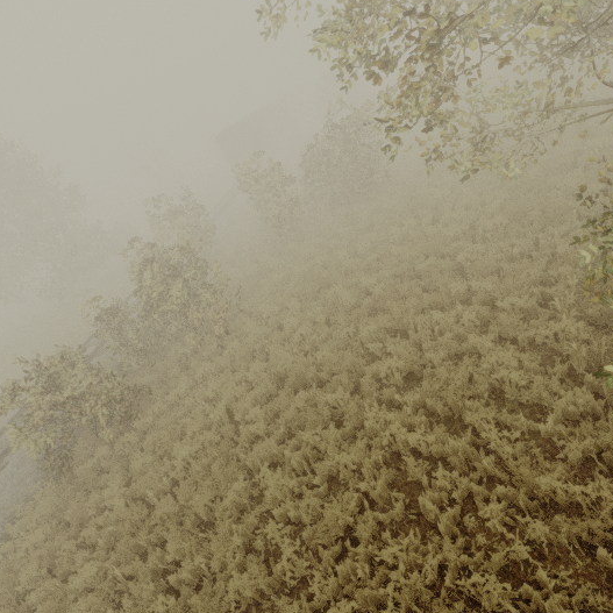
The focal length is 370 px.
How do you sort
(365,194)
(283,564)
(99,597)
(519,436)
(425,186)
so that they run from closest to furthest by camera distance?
(283,564)
(519,436)
(99,597)
(425,186)
(365,194)

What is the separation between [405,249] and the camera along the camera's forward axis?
1213 cm

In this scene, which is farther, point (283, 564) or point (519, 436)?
point (519, 436)

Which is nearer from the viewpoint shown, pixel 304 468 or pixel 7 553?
pixel 304 468

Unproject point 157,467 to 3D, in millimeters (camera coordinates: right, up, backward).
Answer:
(-3649, -3900, -9181)

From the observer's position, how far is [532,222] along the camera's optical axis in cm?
1106

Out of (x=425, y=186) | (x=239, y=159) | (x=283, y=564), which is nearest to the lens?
(x=283, y=564)

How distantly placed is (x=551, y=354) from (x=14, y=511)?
13.4 meters

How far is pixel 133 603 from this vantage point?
6664 mm

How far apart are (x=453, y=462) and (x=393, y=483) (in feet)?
3.52

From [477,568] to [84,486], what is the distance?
8955mm

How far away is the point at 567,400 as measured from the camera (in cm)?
617

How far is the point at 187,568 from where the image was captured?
6.56m

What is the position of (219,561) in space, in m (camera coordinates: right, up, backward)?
(-1.50, -4.32, -6.52)

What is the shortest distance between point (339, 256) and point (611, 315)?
26.3 ft

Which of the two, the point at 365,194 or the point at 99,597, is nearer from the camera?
the point at 99,597

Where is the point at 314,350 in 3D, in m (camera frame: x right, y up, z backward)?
(0.20, -1.12, -9.70)

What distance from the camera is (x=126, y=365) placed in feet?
42.0

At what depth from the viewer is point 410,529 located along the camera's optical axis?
19.4ft

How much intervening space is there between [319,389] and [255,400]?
2015 millimetres

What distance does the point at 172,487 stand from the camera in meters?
8.66

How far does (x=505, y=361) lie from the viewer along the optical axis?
23.0ft

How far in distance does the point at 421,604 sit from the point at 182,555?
4.31m
